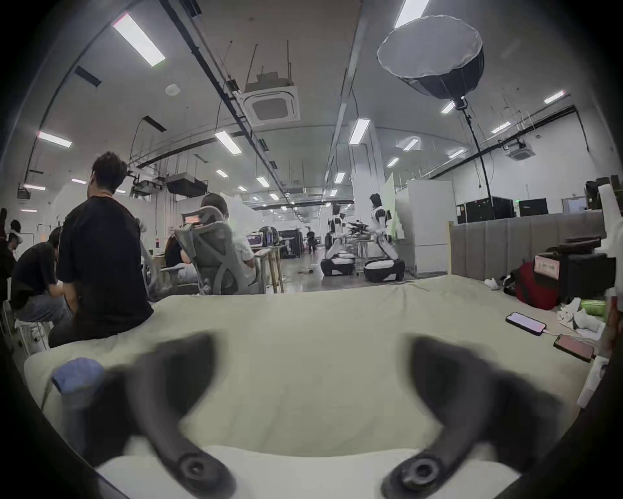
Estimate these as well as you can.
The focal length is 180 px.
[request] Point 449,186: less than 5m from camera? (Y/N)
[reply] Y
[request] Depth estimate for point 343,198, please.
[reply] 7.30m
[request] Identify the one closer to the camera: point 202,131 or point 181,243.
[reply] point 181,243
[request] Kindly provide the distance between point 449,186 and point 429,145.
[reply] 4.61m
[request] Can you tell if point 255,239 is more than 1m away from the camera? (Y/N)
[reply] Y
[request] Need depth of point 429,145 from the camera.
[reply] 5.64m
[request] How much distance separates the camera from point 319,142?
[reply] 6.16m
